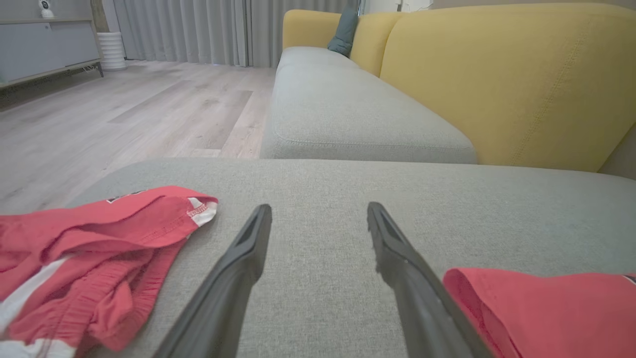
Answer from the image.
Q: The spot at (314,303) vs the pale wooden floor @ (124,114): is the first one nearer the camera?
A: yes
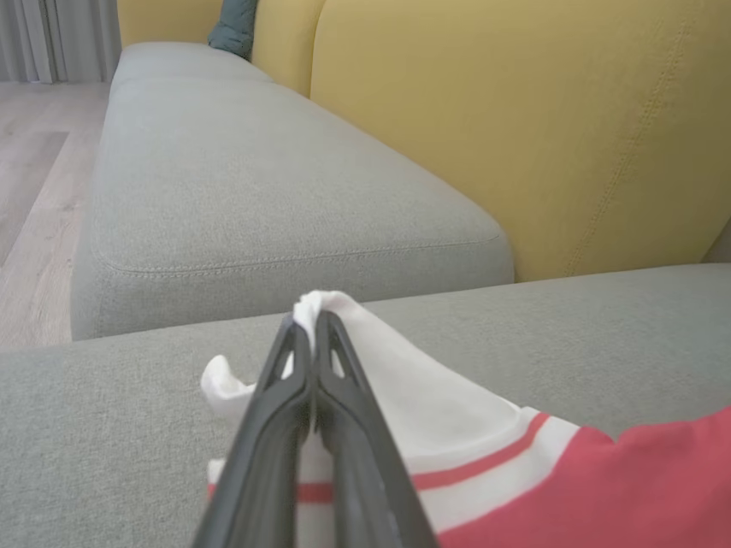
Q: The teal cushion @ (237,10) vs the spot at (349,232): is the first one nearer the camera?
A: no
